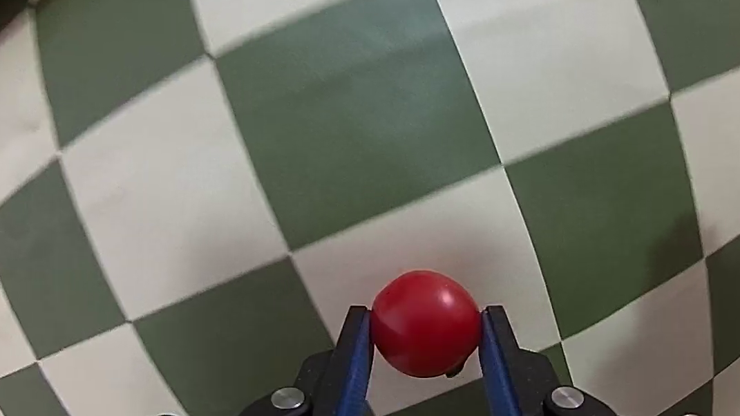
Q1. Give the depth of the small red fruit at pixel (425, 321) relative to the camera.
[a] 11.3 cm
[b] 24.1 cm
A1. a

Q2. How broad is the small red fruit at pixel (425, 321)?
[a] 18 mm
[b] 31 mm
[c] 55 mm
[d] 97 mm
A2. b

